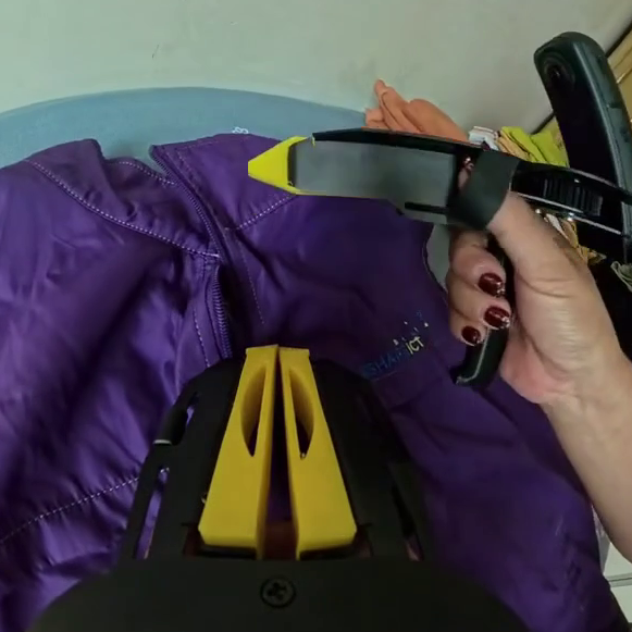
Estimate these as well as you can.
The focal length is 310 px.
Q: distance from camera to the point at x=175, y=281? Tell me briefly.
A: I'd say 181 mm.
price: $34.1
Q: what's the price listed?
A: $34.1
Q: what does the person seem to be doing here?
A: handling a garment with hand-held grippers
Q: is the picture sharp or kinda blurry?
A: it's a bit soft and smeary, but the main things are still easy to make out.
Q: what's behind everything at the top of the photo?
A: there's a plain, pale wall with a curved blue-grey edge in front of it.
